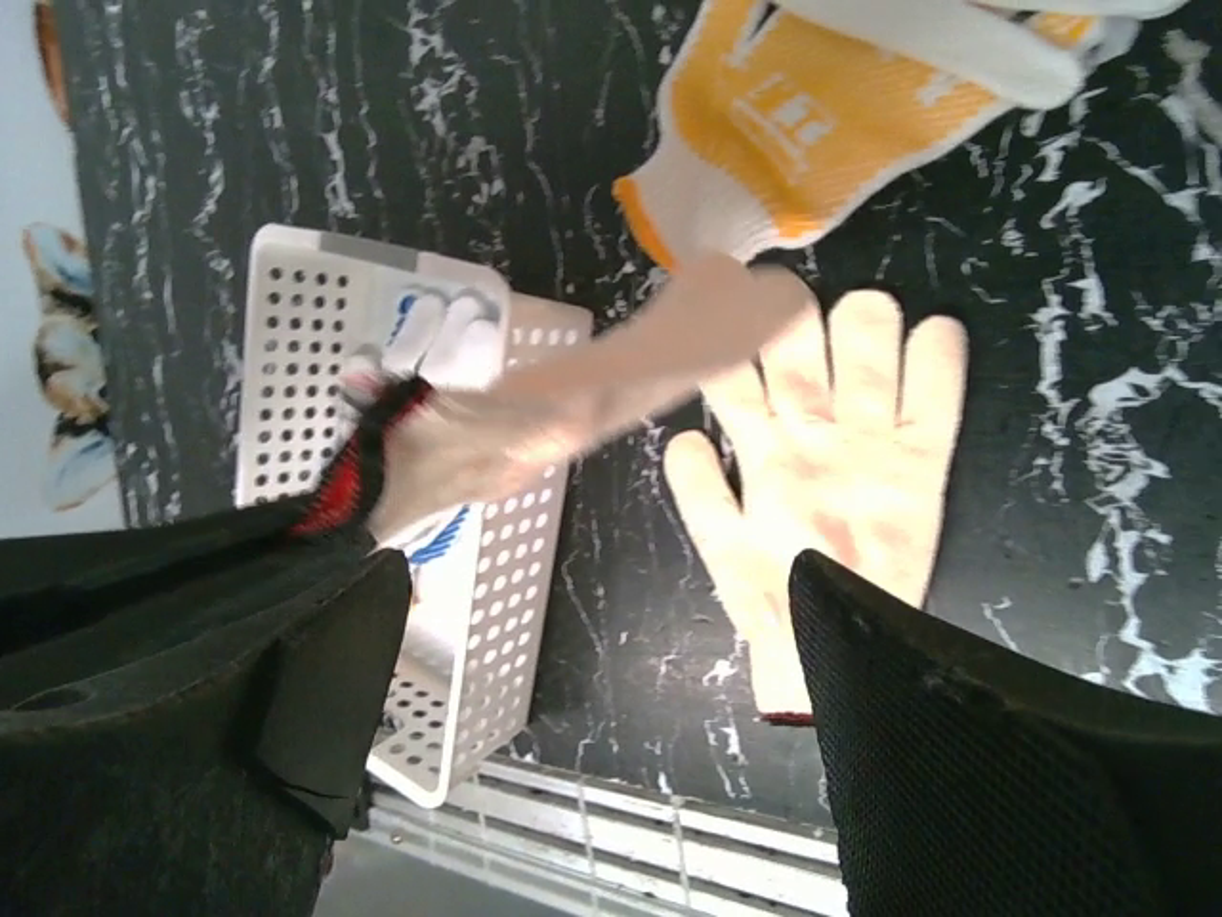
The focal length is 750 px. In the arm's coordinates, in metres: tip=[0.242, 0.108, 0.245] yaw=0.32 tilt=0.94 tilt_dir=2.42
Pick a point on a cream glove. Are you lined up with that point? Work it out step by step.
Cream glove: at (842, 434)
Spot straight below the gripper: (892, 476)
Gap right in the picture: about -0.022 m
Gap up in the picture: about 0.018 m
Picture right, in the arm's axes = (cos(yaw), sin(yaw)) = (cos(0.32), sin(0.32)) = (0.949, 0.315)
Picture up, in the arm's axes = (-sin(yaw), cos(yaw)) = (-0.315, 0.949)
Move = gap right * picture right + gap up * picture up = -0.022 * (0.949, 0.315) + 0.018 * (-0.315, 0.949) = (-0.027, 0.010) m
Target = tip + move = (0.242, 0.108) + (-0.027, 0.010) = (0.215, 0.118) m
Distance to move = sqrt((-0.027)^2 + 0.010^2) = 0.029 m
Lined up (within 0.02 m)? 0.029 >= 0.02, so no
